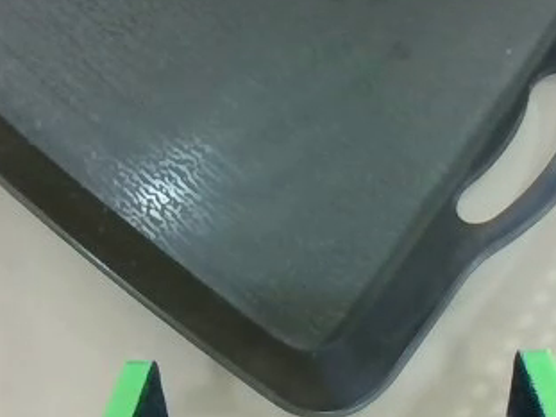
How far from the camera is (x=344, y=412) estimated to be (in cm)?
22.8

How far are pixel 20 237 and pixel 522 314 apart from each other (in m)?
0.214

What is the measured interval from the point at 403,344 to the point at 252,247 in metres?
0.070

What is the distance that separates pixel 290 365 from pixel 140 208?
0.085 m

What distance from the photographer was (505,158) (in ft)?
0.872

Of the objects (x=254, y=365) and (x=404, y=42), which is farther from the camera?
(x=404, y=42)

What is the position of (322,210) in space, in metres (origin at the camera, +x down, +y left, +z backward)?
(0.001, -0.018, -0.260)

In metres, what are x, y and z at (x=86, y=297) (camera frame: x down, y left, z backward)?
(0.036, 0.077, -0.253)

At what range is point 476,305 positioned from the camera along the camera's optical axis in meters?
0.263

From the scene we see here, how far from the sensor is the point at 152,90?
0.853ft

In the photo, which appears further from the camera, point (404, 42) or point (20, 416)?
point (404, 42)

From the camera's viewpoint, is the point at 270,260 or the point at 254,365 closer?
the point at 254,365

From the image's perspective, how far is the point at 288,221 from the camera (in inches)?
10.18

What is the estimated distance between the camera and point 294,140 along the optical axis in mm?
262

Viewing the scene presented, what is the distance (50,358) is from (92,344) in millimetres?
19

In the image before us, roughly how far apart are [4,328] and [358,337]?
14.4cm

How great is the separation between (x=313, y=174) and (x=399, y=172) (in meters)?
0.036

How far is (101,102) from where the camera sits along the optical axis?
0.847ft

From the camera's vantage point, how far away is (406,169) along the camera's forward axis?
26.5 centimetres

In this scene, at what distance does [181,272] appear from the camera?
252 mm

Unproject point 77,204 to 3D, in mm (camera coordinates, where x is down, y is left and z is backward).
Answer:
(-1, 78, -245)
